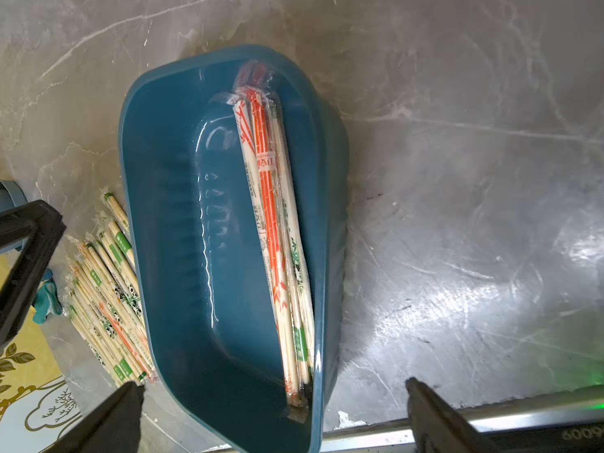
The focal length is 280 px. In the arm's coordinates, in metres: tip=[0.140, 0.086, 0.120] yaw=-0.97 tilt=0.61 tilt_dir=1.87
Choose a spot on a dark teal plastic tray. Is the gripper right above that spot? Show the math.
Dark teal plastic tray: at (200, 272)
Spot straight below the gripper: (362, 273)
Error right in the picture ≈ -0.145 m
Error up in the picture ≈ -0.030 m
Picture right, in the arm's axes = (cos(yaw), sin(yaw)) = (cos(-0.97), sin(-0.97)) = (0.565, -0.825)
Picture up, in the arm's axes = (-sin(yaw), cos(yaw)) = (0.825, 0.565)
Move = error right × picture right + error up × picture up = -0.145 × (0.565, -0.825) + (-0.030) × (0.825, 0.565) = (-0.107, 0.103) m
Target = tip + move = (0.140, 0.086) + (-0.107, 0.103) = (0.033, 0.189) m
Length of the move = √((-0.107)² + 0.103²) = 0.149 m
Lined up (within 0.02 m)? 0.149 ≥ 0.02, so no
